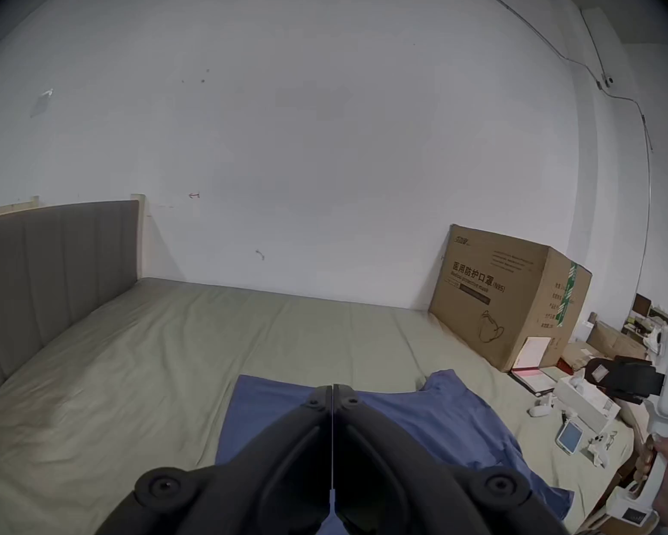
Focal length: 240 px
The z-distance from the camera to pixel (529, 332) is 70.5 centimeters.
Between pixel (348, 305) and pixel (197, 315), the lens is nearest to pixel (197, 315).
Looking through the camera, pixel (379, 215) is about 111.9 centimeters away.
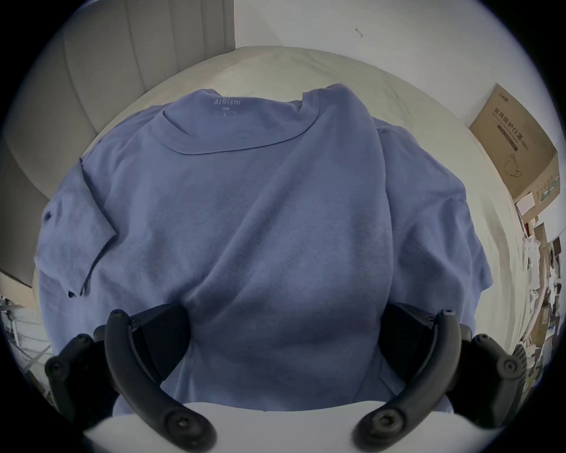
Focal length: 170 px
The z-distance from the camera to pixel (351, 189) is 10.4 centimeters.
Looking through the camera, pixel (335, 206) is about 10.2 centimeters away.
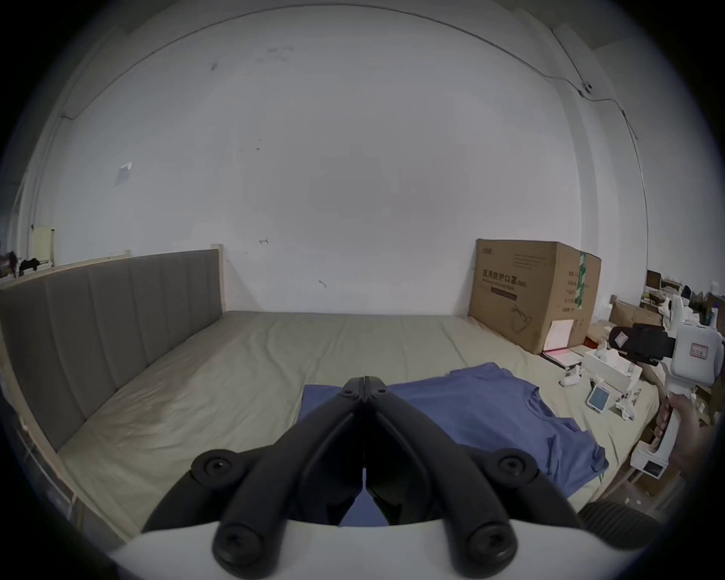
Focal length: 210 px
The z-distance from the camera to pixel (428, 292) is 124.3 centimeters.
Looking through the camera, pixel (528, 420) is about 35.8 centimeters away.
